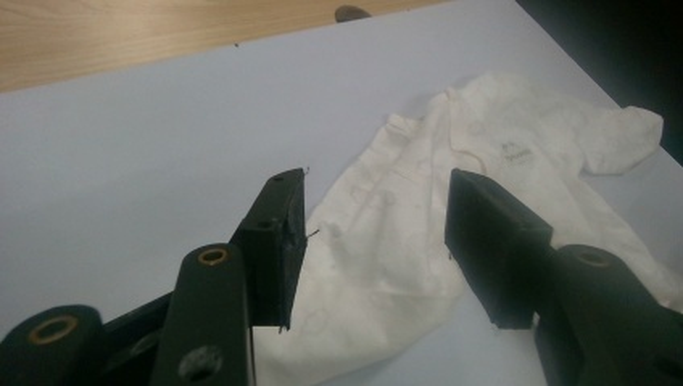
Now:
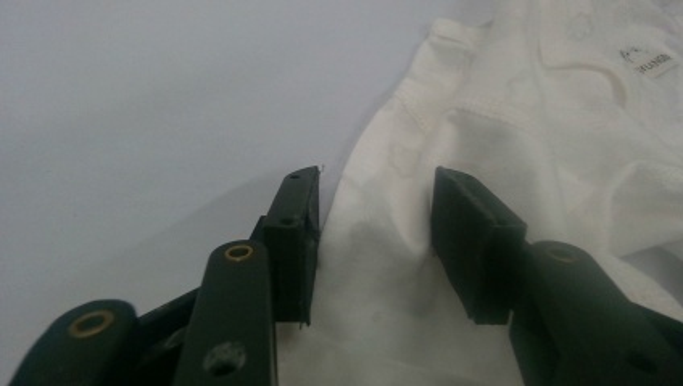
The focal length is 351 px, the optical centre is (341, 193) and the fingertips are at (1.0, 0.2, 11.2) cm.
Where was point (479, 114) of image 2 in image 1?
[402, 176]
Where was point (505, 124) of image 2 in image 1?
[413, 183]
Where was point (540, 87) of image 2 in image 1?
[434, 166]
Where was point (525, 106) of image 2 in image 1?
[423, 176]
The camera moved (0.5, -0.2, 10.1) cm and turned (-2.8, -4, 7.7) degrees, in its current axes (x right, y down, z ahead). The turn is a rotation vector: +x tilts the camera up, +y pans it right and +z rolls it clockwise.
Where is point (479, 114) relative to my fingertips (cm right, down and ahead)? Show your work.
In image 1: (402, 176)
Lens distortion: small
With the camera's turn undone = (402, 176) rotated by (2.8, 4, -7.7) degrees = (424, 149)
Shift in x = 424 - 479 = -55 px
Pixels from centre = 424 - 341 = 83 px
Depth = (focal length * move right - pixels from centre * move ahead) / shift = (351 * 0.5 - 83 * 10.1) / (-55) = (175.5 - 838.3) / (-55) = -662.8 / (-55) = 12.1 cm
Right of the camera = (x - centre x) * depth / focal length = (479 - 341) * 12.1 / 351 = 4.8 cm
Down from the camera = (y - centre y) * depth / focal length = (114 - 193) * 12.1 / 351 = -2.7 cm
From the fingertips = (right, down, depth) - fingertips = (4.8, -2.7, 12.1) - (1.0, 0.2, 11.2) = (3.8, -2.9, 0.9) cm
Between the fingers? no
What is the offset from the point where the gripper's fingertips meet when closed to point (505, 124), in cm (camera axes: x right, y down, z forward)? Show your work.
In image 1: (413, 183)
Lens distortion: small
With the camera's turn undone = (413, 183) rotated by (2.8, 4, -7.7) degrees = (436, 154)
Shift in x = 436 - 505 = -69 px
Pixels from centre = 436 - 341 = 95 px
Depth = (focal length * move right - pixels from centre * move ahead) / shift = (351 * 0.5 - 95 * 10.1) / (-69) = (175.5 - 959.5) / (-69) = -784 / (-69) = 11.4 cm
Right of the camera = (x - centre x) * depth / focal length = (505 - 341) * 11.4 / 351 = 5.3 cm
Down from the camera = (y - centre y) * depth / focal length = (124 - 193) * 11.4 / 351 = -2.2 cm
From the fingertips = (right, down, depth) - fingertips = (5.3, -2.2, 11.4) - (1.0, 0.2, 11.2) = (4.3, -2.4, 0.2) cm
Between the fingers? no
